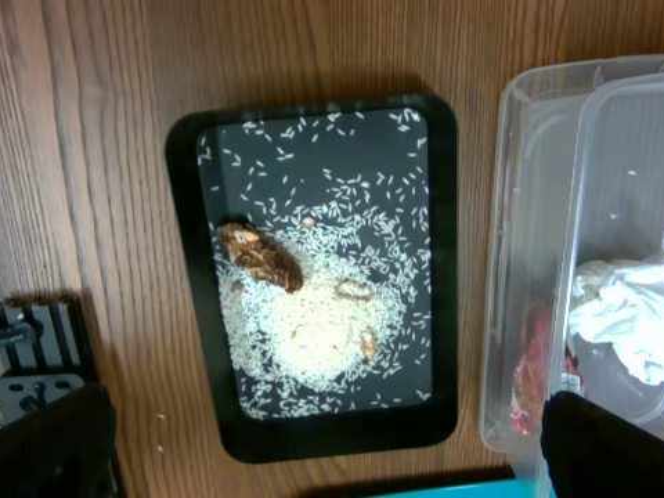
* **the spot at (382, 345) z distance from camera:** 14.6 inches
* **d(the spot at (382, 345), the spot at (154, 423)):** 8.3 inches
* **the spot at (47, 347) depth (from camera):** 13.6 inches
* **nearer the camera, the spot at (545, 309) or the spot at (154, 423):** the spot at (545, 309)
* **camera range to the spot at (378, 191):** 13.0 inches
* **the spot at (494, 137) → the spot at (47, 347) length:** 14.7 inches
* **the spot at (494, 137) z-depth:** 12.9 inches
